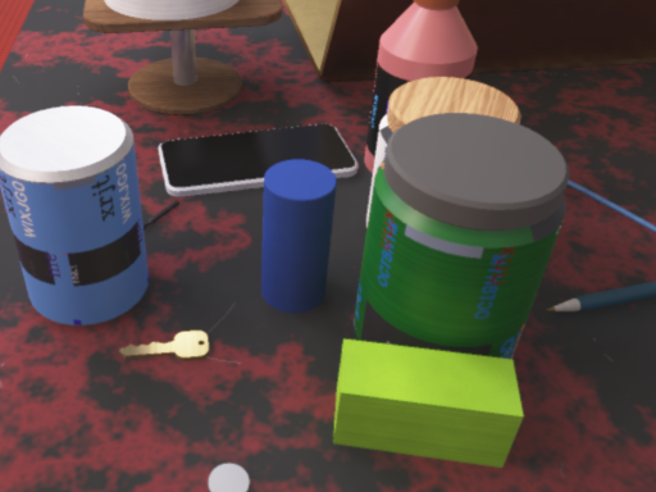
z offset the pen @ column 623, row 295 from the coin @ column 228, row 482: 12 centimetres
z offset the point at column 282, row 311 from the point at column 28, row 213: 8 centimetres
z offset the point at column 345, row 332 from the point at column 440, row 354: 6 centimetres
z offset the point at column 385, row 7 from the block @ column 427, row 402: 25 centimetres
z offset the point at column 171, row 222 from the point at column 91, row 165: 14 centimetres
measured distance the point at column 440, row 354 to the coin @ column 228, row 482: 12 centimetres
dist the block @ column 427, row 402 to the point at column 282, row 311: 12 centimetres
